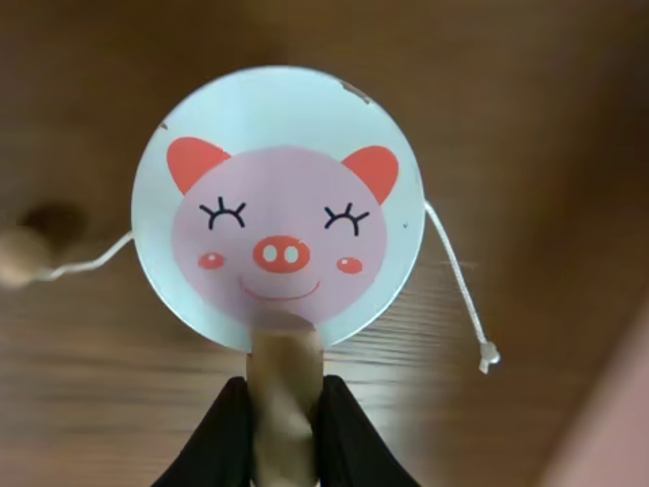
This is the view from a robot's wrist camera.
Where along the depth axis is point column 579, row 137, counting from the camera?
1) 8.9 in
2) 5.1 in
2) 5.1 in
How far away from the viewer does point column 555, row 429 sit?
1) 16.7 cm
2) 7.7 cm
1) 16.7 cm
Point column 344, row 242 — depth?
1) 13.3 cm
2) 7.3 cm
2) 7.3 cm
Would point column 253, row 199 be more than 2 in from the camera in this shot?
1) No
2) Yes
2) Yes
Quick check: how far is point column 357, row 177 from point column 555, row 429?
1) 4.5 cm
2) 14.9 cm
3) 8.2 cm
2) 14.9 cm
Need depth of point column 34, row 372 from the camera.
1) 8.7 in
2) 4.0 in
2) 4.0 in
